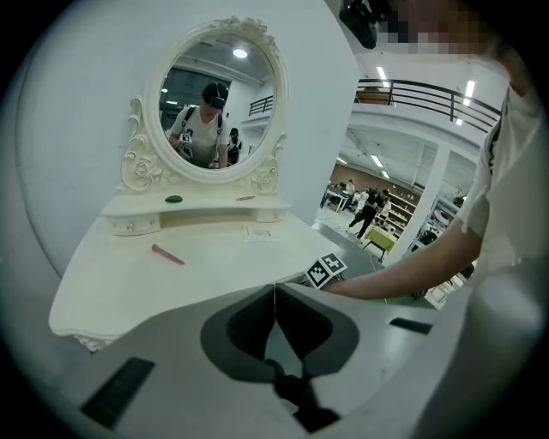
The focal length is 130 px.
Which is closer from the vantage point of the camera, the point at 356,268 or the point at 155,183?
the point at 155,183

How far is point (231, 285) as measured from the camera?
10.99 inches

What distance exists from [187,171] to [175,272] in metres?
0.342

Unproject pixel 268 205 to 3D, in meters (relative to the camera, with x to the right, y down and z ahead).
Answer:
(-0.016, -0.065, 0.575)

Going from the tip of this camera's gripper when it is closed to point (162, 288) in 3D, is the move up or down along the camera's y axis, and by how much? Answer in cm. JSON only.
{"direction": "down", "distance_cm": 9.6}

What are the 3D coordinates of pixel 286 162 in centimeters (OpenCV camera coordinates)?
(7.7, -30.9, 65.9)

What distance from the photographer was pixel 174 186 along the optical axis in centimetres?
40.7

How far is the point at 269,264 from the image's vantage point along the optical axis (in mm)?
376

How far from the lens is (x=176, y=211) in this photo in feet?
1.436

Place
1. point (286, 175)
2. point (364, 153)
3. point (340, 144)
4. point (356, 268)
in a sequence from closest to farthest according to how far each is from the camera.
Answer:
point (286, 175), point (340, 144), point (356, 268), point (364, 153)

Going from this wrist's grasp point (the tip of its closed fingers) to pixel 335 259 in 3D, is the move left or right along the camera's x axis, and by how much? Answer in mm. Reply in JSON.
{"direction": "right", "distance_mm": 164}

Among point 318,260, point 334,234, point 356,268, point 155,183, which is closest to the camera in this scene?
point 318,260

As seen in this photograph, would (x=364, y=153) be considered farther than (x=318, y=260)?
Yes

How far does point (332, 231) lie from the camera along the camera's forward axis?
291.7cm

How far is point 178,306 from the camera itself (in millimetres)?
196

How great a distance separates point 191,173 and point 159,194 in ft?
0.475

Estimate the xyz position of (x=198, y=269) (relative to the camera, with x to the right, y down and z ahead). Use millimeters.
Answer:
(-186, 126, 290)

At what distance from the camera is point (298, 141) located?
633 mm

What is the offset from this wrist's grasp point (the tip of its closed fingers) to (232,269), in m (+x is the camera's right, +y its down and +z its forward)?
(-0.113, 0.079, 0.213)

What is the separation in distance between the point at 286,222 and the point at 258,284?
1.331 feet

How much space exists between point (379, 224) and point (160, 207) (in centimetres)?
610.7

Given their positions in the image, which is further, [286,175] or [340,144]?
[340,144]

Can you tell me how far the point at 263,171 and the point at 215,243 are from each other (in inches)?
15.60

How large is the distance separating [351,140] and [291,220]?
4.121 m

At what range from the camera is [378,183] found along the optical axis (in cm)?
417.2

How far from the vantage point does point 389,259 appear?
6.190 feet

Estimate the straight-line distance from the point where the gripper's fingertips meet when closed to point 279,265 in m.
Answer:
0.285
